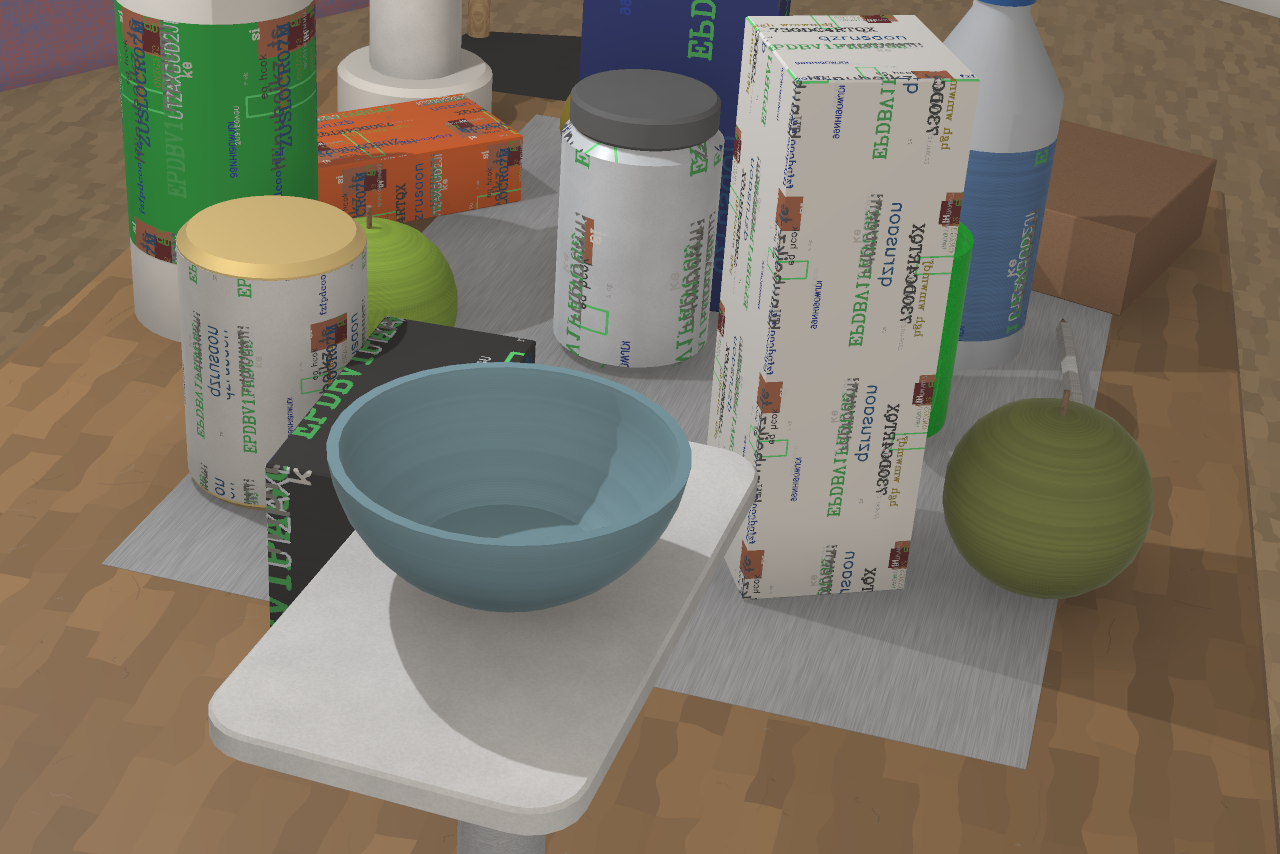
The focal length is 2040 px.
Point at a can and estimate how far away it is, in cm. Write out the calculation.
Pixel: (263, 329)
Opposite edges: (182, 353), (355, 353)
Apparent span = 355 - 182 = 173 px
True span ~ 6.8 cm
Distance = focal length * true span / apparent span = 2040 * 6.8 / 173 = 80.2 cm
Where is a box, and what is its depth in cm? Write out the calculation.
Pixel: (836, 291)
Opposite edges: (813, 594), (865, 15)
Apparent span = sqrt((865 - 813)**2 + (594 - 15)**2) = 581 px
True span ~ 22.2 cm
Distance = focal length * true span / apparent span = 2040 * 22.2 / 581 = 77.9 cm
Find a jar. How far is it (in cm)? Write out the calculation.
Pixel: (637, 219)
Opposite edges: (630, 372), (646, 69)
Apparent span = sqrt((646 - 630)**2 + (372 - 69)**2) = 303 px
True span ~ 13.9 cm
Distance = focal length * true span / apparent span = 2040 * 13.9 / 303 = 93.6 cm
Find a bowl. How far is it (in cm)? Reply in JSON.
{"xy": [508, 481], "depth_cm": 55.3}
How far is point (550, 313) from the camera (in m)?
0.999
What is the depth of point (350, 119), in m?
1.101
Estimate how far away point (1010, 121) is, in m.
0.913
